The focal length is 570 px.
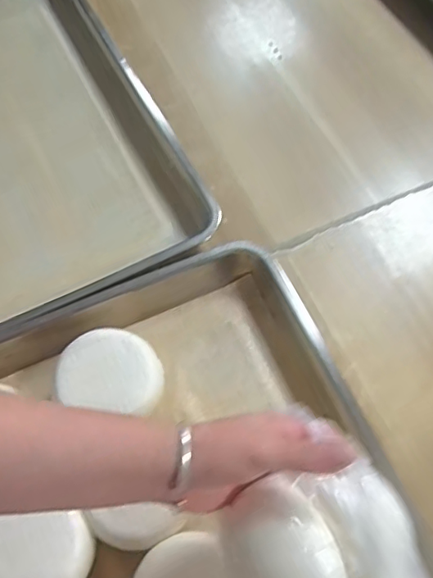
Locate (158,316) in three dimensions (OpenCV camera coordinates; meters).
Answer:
(-0.065, 0.030, 0.623)

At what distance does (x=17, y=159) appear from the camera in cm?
76.9

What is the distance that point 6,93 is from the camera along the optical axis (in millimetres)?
850

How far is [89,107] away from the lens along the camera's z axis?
2.609 feet

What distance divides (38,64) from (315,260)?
21.34 inches

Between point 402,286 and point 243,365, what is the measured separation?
209 mm

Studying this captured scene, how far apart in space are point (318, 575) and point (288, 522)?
0.034m

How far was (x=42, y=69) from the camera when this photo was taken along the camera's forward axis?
87.0 centimetres

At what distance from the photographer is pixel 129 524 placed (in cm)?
48.0

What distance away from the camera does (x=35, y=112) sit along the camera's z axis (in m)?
0.822

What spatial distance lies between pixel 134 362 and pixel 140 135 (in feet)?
1.081

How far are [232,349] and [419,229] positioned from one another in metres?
0.277

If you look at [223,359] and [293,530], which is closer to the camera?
[293,530]

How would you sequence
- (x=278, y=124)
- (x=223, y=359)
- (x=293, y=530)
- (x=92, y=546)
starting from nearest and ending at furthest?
(x=293, y=530) < (x=92, y=546) < (x=223, y=359) < (x=278, y=124)

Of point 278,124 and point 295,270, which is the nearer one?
point 295,270

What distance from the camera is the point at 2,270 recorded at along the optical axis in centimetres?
69.4

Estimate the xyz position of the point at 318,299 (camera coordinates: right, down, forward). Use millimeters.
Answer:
(114, 12, 645)

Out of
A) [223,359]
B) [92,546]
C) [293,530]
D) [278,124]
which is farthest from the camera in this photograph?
[278,124]

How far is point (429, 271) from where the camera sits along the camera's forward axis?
668 mm

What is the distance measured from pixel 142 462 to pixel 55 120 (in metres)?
0.596

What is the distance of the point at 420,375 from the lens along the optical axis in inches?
24.10

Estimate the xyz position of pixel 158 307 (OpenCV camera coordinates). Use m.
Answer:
(-0.065, 0.020, 0.623)
